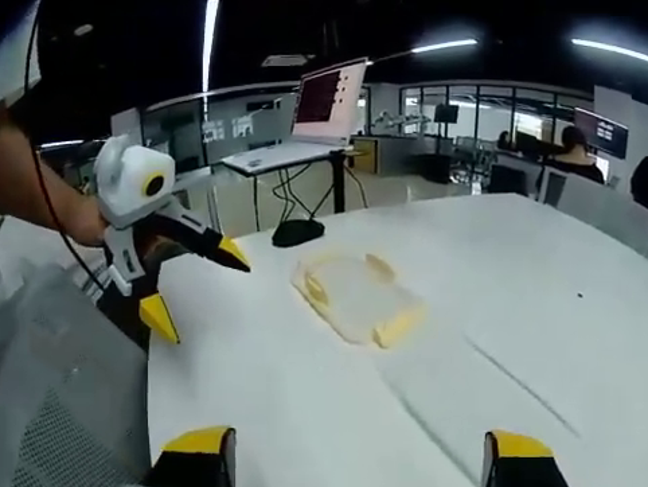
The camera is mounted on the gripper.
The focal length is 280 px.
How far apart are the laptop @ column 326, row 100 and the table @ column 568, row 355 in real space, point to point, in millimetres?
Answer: 772
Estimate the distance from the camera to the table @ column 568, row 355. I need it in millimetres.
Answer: 213
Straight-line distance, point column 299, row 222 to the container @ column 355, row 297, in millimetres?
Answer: 236
